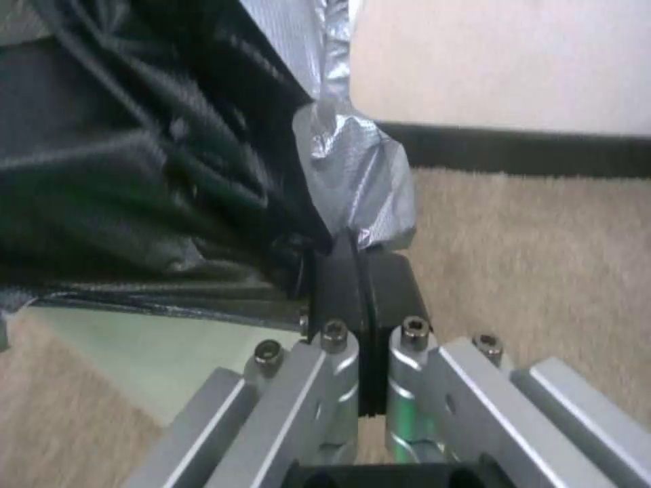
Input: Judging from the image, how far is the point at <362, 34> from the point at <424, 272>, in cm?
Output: 23.7
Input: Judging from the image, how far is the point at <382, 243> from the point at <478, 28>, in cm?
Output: 36.8
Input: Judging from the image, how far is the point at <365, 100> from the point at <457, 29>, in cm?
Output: 13.2
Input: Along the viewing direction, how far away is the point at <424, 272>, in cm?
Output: 41.6
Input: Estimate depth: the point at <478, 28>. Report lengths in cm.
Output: 40.0
